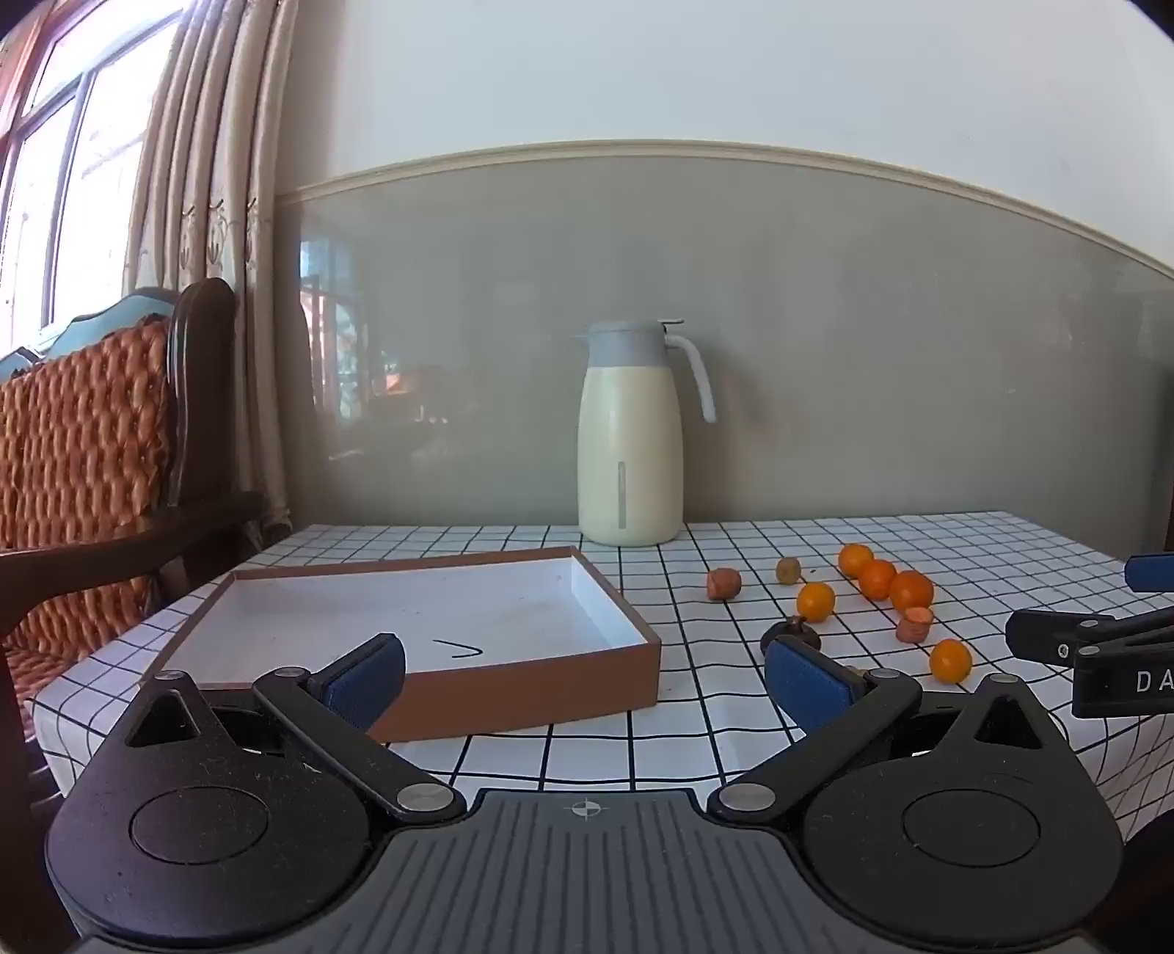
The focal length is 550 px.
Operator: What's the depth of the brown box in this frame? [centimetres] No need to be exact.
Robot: 30 cm
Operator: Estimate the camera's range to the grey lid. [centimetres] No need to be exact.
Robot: 62 cm
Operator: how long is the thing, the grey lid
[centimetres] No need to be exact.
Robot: 9 cm
